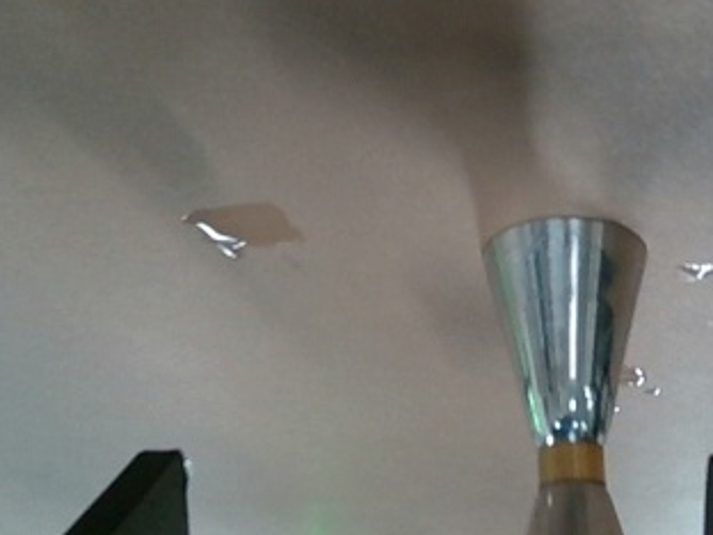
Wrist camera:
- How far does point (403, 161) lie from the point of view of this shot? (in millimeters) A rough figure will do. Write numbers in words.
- one hundred eighty-eight millimetres
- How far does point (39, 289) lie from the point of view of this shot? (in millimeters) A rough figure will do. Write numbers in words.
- two hundred sixty-two millimetres
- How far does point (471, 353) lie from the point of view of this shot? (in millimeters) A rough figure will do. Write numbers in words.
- two hundred seventy-eight millimetres
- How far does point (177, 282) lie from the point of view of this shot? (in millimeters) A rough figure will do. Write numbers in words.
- two hundred fifty-one millimetres
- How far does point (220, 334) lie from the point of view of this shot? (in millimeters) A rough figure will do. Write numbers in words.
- two hundred eighty-one millimetres
